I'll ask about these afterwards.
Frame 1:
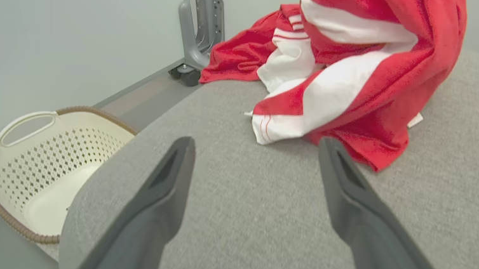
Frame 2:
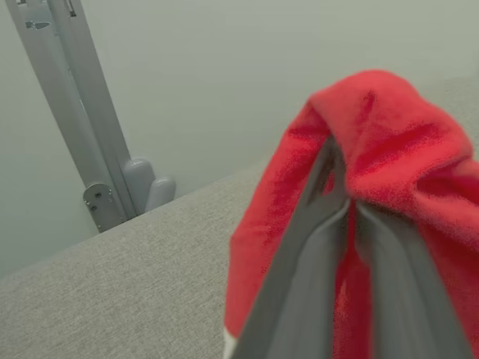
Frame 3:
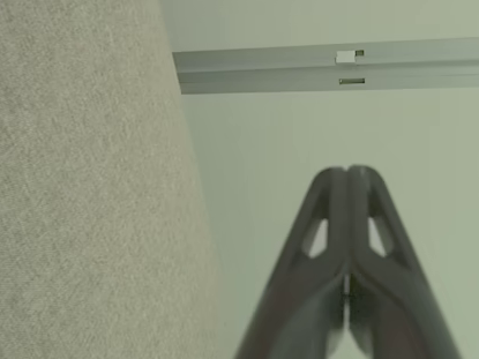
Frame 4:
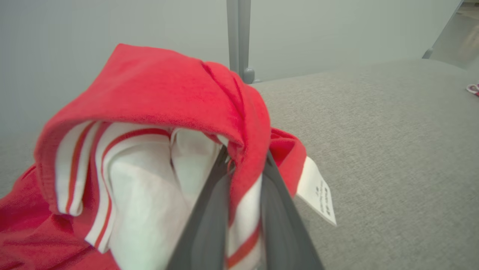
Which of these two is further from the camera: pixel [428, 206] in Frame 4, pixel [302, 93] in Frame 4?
Pixel [302, 93] in Frame 4 sits farther back.
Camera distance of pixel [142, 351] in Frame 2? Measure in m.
Roughly 0.253 metres from the viewpoint.
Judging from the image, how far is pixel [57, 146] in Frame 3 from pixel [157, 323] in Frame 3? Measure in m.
Close to 0.142 metres.
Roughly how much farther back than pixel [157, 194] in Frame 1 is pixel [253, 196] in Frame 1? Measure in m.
Around 0.135 metres deeper.
